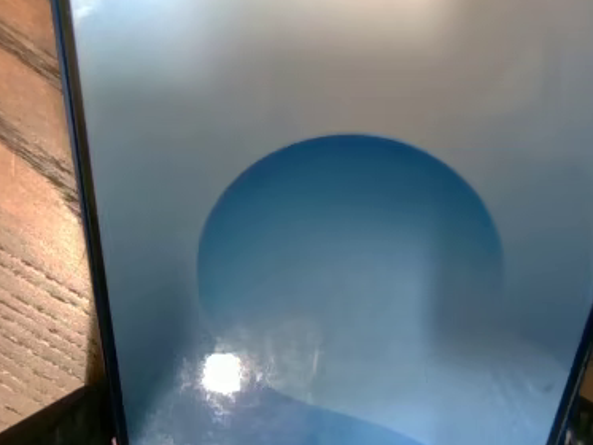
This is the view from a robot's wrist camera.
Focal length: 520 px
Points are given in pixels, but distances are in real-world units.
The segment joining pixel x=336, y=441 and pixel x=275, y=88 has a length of six centimetres.
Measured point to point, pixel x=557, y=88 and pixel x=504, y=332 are four centimetres apart.
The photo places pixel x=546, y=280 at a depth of seven centimetres.
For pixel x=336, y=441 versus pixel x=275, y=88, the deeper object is pixel x=336, y=441.
